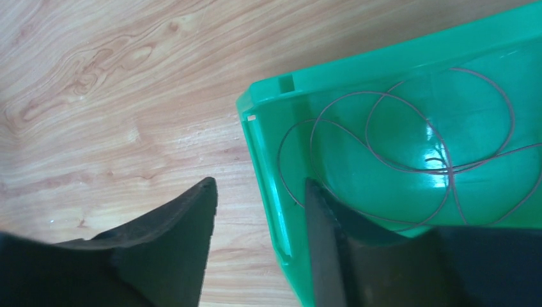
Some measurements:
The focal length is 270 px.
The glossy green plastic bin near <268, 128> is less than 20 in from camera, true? Yes.
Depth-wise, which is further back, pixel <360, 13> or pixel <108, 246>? pixel <360, 13>
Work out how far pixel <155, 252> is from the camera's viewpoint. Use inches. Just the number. 2.9
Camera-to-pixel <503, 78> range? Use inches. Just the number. 5.6
